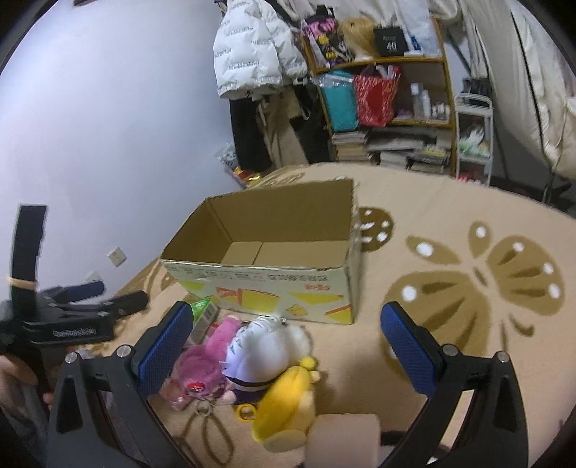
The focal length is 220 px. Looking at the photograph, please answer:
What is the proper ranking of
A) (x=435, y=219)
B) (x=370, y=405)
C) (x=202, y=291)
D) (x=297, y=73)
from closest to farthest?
(x=370, y=405)
(x=202, y=291)
(x=435, y=219)
(x=297, y=73)

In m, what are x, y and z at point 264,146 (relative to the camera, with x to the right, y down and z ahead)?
(-0.128, -0.529, 1.190)

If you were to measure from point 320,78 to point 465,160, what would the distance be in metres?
0.84

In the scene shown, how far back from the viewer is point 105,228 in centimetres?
89.4

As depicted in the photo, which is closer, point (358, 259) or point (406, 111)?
point (358, 259)

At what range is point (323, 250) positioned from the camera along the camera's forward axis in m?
0.34

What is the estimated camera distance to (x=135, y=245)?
105.1 centimetres

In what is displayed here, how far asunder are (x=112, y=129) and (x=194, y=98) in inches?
20.65

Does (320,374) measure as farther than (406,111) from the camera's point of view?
No

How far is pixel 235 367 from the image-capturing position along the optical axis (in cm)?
15.4

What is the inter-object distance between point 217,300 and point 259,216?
14.7cm

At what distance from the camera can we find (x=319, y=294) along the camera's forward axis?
8.22 inches

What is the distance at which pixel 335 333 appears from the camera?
240 millimetres

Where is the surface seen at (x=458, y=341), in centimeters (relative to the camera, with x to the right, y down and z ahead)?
(19.1, 11.4, 17.3)

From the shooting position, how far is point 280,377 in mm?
168

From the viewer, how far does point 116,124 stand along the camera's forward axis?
2.571 feet

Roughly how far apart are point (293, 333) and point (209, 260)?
210mm

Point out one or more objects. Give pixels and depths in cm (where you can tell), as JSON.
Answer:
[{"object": "yellow plush toy", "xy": [288, 407], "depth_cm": 12.6}, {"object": "white puffer jacket", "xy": [252, 46]}, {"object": "bookshelf", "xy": [393, 108], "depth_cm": 84.0}]
